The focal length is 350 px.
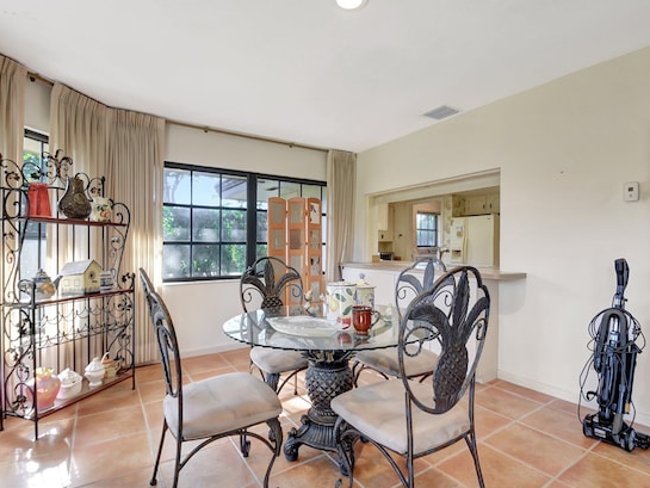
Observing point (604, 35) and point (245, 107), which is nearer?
point (604, 35)

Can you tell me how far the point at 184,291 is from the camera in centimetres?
382

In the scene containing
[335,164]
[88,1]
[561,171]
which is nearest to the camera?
[88,1]

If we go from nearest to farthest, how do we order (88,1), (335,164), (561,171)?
(88,1) < (561,171) < (335,164)

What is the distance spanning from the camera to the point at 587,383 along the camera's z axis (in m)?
2.63

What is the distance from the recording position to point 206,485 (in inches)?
68.8

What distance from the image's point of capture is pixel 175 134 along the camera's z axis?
3765 mm

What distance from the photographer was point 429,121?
367 centimetres

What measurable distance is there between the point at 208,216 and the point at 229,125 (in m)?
1.03

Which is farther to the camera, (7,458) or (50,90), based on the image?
(50,90)

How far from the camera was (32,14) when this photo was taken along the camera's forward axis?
1.98m

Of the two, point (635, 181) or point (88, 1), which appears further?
point (635, 181)

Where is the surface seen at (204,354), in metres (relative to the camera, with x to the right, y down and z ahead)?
(-1.33, 1.22, 3.88)

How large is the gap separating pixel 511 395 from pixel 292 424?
1764mm

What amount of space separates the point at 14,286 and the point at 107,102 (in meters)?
1.77

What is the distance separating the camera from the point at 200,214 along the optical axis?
3984 mm

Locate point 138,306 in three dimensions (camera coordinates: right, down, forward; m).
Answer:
(-1.83, 0.61, 3.47)

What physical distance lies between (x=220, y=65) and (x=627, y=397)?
3398mm

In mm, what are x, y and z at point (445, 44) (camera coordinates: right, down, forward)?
(772, -1277, 2270)

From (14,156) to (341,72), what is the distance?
238 cm

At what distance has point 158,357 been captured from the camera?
3600mm

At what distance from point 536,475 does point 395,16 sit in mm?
2579

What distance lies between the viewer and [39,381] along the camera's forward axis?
242cm
